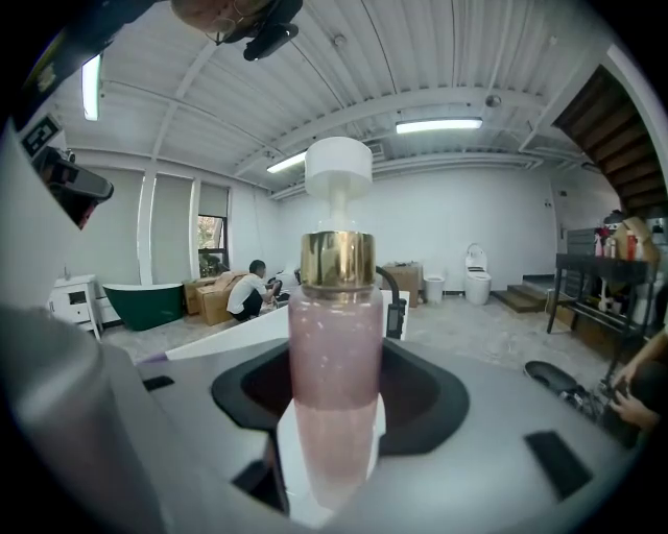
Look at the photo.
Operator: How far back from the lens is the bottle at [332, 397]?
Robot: 7.3 centimetres
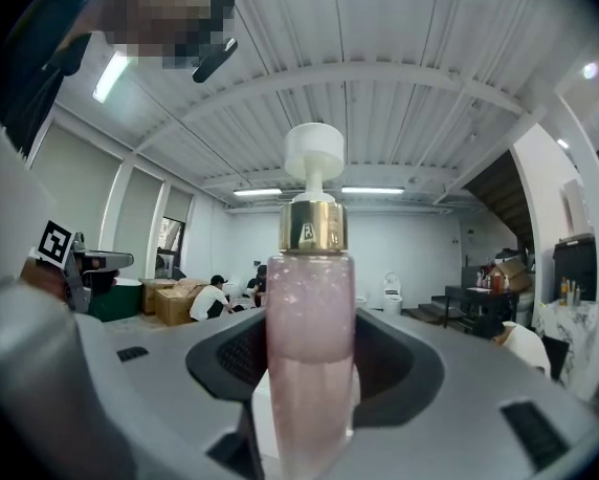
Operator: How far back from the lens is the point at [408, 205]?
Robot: 326.5 centimetres
